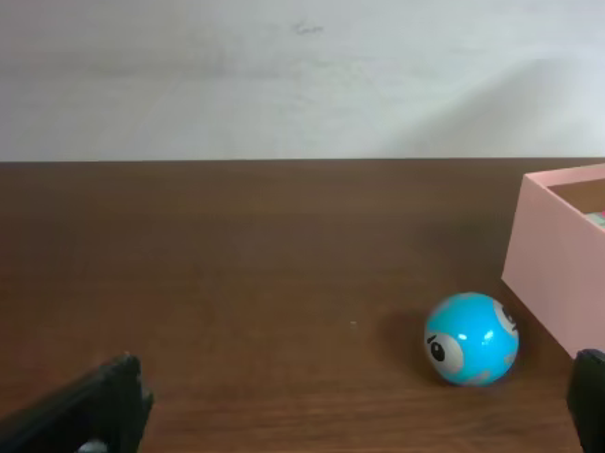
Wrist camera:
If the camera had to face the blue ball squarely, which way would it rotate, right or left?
right

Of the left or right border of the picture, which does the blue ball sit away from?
left

